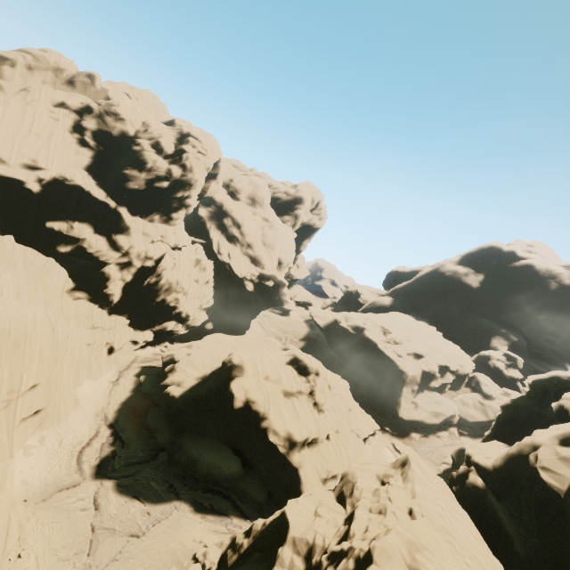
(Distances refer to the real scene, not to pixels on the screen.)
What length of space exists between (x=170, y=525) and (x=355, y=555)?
1578cm

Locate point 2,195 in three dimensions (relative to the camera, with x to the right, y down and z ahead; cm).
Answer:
(-3625, -1147, 3653)

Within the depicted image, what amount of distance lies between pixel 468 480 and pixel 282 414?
16809 millimetres

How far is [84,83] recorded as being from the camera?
4584cm

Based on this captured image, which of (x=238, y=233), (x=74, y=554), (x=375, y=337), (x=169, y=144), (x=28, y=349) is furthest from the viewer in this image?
(x=238, y=233)

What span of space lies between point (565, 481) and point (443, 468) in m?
28.4

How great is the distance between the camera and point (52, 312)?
30141mm

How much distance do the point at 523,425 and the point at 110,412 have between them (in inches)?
1801

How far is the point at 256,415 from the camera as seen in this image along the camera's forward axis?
27141 millimetres

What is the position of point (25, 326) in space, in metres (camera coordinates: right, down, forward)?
(-22.72, 3.62, 24.94)

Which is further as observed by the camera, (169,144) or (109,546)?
(169,144)

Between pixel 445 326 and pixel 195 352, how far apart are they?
70.1 m

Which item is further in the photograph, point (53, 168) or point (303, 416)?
point (53, 168)

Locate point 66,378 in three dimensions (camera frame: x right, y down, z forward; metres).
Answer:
(-22.43, 9.55, 29.23)

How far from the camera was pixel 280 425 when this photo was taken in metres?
27.0

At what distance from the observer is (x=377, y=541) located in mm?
13273

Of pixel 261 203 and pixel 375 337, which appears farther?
pixel 261 203

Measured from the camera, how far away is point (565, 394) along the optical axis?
90.5 ft

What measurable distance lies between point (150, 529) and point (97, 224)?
125 ft

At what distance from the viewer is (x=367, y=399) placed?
185 ft

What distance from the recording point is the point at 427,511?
54.1 ft

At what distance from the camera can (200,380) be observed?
3156 cm

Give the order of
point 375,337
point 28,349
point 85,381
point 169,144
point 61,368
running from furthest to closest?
1. point 375,337
2. point 169,144
3. point 85,381
4. point 61,368
5. point 28,349
